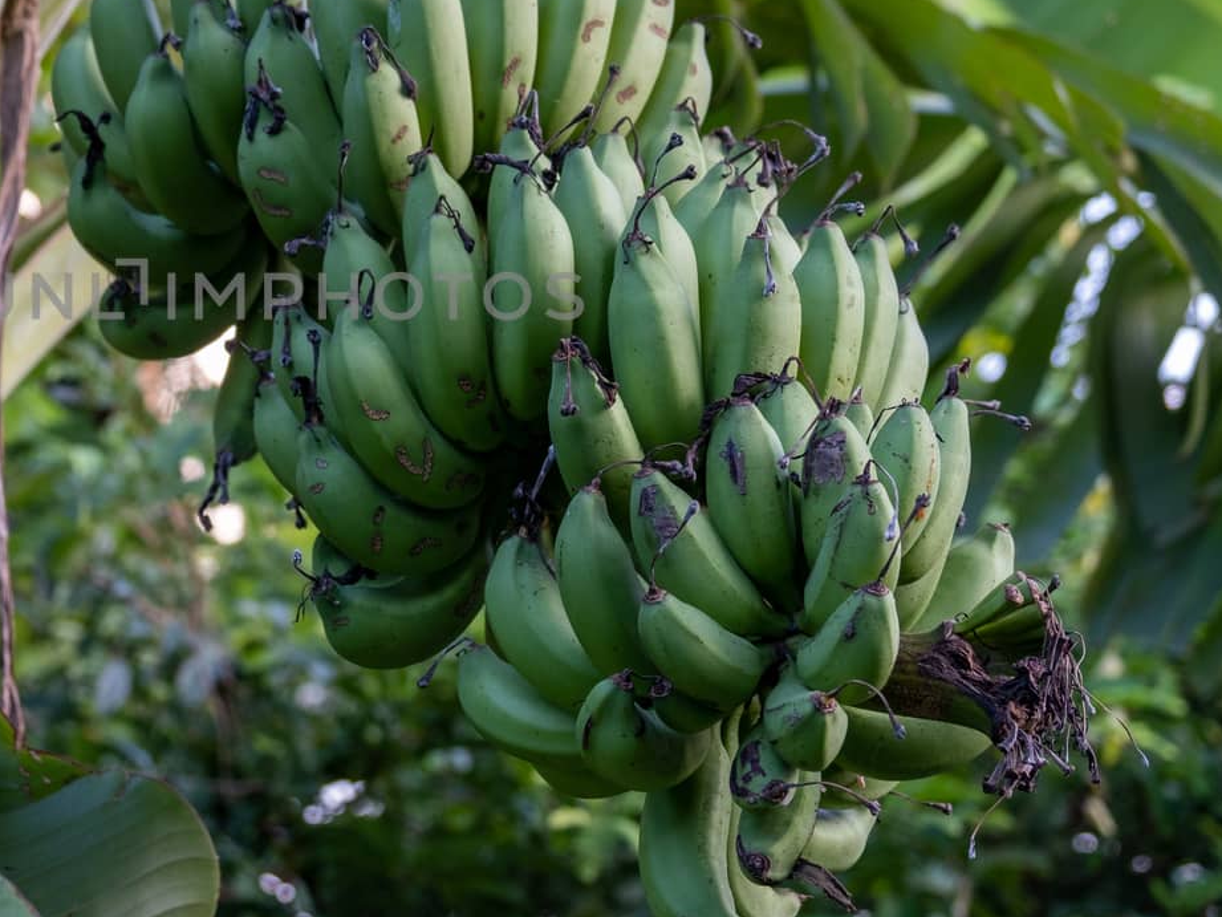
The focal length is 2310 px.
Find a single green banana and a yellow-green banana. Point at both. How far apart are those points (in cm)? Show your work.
Single green banana: at (527, 275), depth ≈ 100.3 cm
Yellow-green banana: at (433, 49), depth ≈ 107.5 cm
Gap in the image plane ≈ 11.1 cm
Depth gap = 107.5 − 100.3 = 7.2 cm
Distance = √(gap in the image plane² + depth gap²) = √(11.1² + 7.2²) = 13.2 cm
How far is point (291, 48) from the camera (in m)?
1.106
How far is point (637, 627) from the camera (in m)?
0.928
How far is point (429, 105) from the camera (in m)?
1.085
